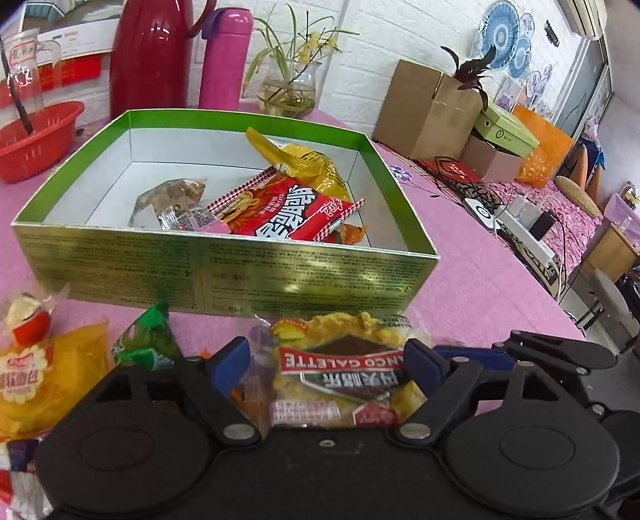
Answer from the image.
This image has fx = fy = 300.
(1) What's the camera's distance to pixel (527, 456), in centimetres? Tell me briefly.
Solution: Somewhere near 4.3 centimeters.
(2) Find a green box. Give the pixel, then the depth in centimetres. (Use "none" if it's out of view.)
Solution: (224, 276), 15.6 centimeters
